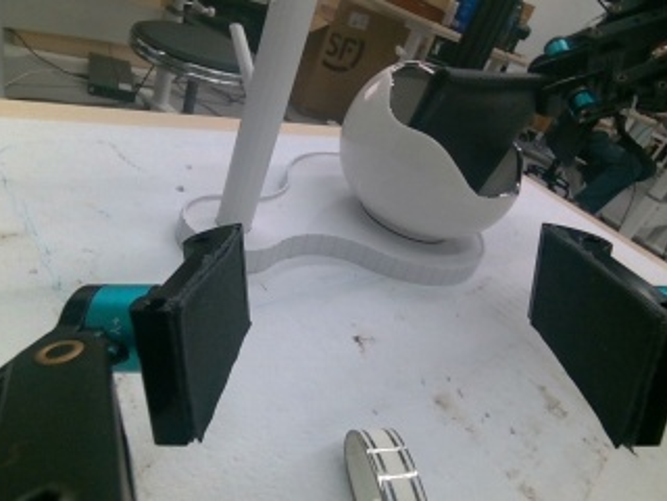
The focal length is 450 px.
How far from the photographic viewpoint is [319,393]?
199 millimetres

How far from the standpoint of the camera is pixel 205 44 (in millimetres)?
1117

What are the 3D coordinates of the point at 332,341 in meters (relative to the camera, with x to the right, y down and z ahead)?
(0.000, 0.046, 0.229)

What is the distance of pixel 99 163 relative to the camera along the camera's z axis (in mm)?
290

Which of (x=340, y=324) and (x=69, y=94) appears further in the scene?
(x=69, y=94)

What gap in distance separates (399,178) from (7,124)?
0.820 feet

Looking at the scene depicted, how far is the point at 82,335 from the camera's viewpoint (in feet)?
0.234

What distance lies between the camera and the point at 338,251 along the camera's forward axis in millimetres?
293

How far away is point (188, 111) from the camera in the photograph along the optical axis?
1230mm

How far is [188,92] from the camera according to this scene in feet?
3.861

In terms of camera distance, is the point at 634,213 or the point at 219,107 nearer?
the point at 219,107

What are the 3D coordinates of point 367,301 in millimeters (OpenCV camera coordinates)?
(21, 30, 267)

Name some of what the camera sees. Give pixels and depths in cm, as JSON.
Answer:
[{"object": "white egg-shaped bowl", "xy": [399, 170], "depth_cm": 27.7}]

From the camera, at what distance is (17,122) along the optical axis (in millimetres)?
298

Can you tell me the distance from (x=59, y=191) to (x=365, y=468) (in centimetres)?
21.8

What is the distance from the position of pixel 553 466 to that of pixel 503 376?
54mm

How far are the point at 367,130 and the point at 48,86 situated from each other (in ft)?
6.842

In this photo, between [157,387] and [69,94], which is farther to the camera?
[69,94]
